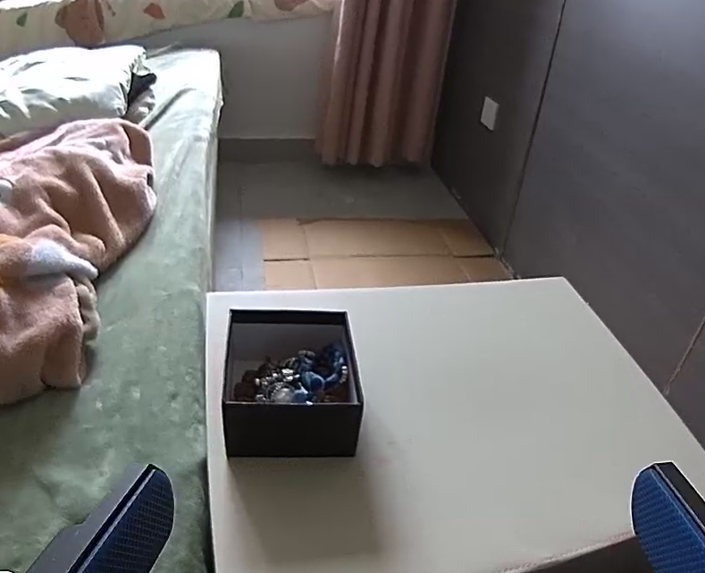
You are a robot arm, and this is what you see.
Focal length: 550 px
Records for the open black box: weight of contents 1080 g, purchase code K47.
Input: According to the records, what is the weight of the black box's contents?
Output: 1080 g
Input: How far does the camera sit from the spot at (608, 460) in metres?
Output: 0.418
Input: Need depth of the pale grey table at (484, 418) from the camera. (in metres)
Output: 0.458
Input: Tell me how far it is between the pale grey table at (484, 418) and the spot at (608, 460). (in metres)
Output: 0.116
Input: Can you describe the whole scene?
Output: An open dark box holding beaded, jewelry-like items sits on a pale tabletop beside a bed with a green cover. A pillow and a rumpled brownish-pink blanket lie on the bed, and a pinkish curtain hangs at the back. Flattened cardboard lies on the floor, and two blue-padded gripper fingers show at the bottom corners.
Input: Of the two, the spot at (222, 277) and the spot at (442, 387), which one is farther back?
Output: spot at (222, 277)
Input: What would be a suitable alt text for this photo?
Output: An open black box of beaded trinkets on a pale table next to a green-covered bed.
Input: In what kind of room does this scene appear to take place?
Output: It appears to be a bedroom.
